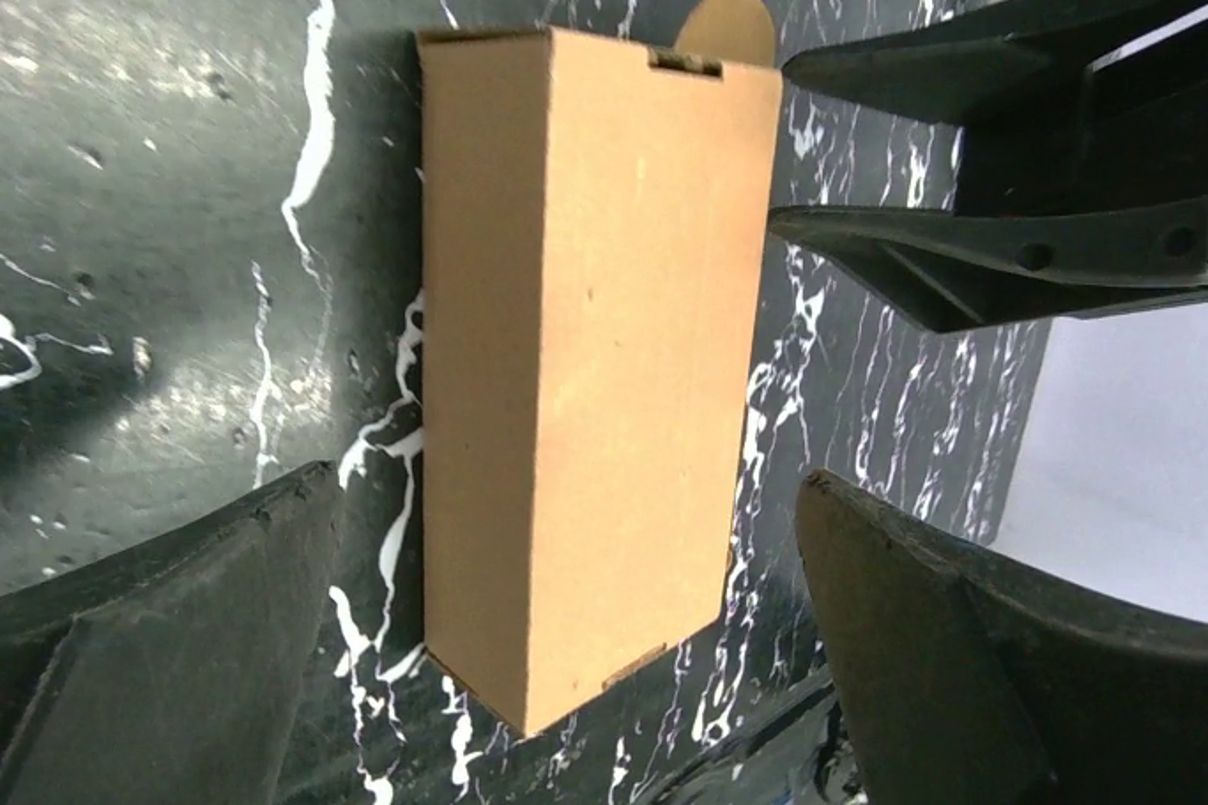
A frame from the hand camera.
How about the brown corrugated cardboard box seen at [600, 137], does it exceed 3 inches across?
A: Yes
B: No
A: Yes

